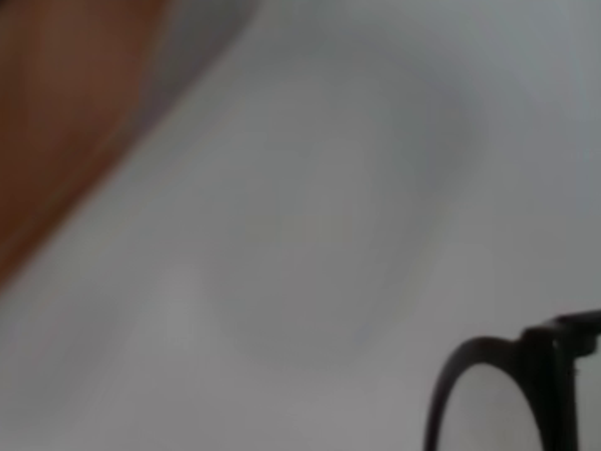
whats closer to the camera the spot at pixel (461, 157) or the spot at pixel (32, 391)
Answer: The spot at pixel (32, 391), by the look of it.
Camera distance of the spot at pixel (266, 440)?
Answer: 349 mm.
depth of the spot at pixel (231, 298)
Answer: Its depth is about 366 mm.
